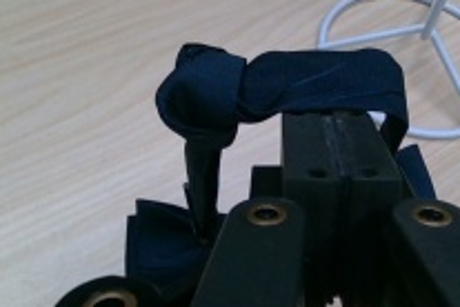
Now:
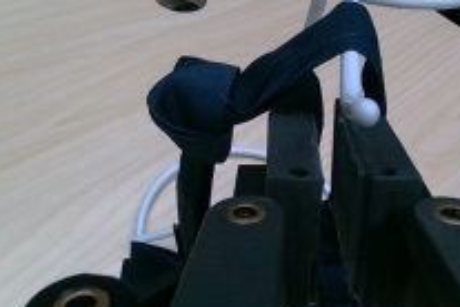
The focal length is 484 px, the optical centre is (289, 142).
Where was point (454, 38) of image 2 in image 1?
out of view
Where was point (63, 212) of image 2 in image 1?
[261, 23]
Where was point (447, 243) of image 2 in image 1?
on the gripper
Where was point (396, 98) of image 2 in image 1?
out of view
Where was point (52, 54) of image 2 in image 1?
out of view
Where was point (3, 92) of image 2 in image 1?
out of view
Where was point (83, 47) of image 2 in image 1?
out of view
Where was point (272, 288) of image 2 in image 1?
on the gripper
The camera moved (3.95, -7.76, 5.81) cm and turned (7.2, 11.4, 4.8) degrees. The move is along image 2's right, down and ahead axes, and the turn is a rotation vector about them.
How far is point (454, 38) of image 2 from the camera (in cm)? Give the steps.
In image 1: out of view, so can't triangulate
Depth by eye ≈ 52.8 cm
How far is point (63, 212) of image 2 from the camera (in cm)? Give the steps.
In image 1: (261, 23)
Lens distortion: small
Corrected for the turn = (261, 23) rotated by (-7.2, -11.4, -4.8) degrees = (156, 90)
Shift in y = 90 - 212 = -122 px
Pixels from centre = 90 - 142 = -52 px
Depth = (focal length · move down - pixels from centre · move ahead) / shift = (484 · (-7.76) - (-52) · 5.81) / (-122) = (-3755.84 - (-302.12)) / (-122) = -3453.72 / (-122) = 28.3 cm
